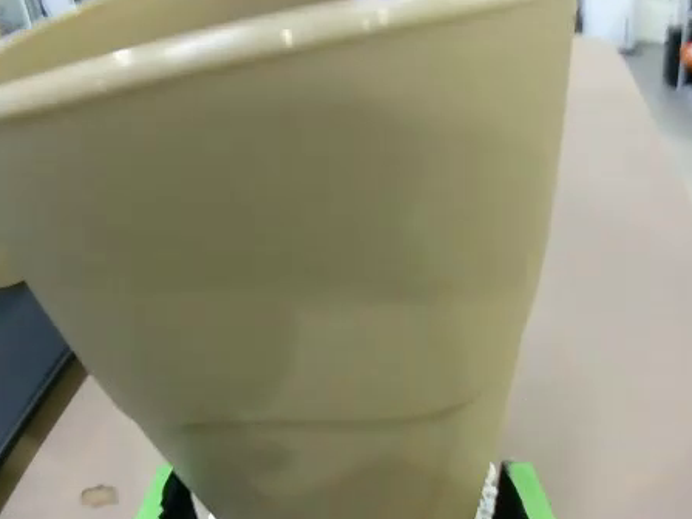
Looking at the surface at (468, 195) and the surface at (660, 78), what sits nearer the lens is the surface at (468, 195).
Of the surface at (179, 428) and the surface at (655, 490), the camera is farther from the surface at (655, 490).
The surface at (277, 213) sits 2.3 inches from the camera.
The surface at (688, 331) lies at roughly 8.1 inches from the camera.
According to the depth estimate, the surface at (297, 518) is 3.4 inches from the camera.
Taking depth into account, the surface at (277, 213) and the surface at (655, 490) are 6.5 inches apart.
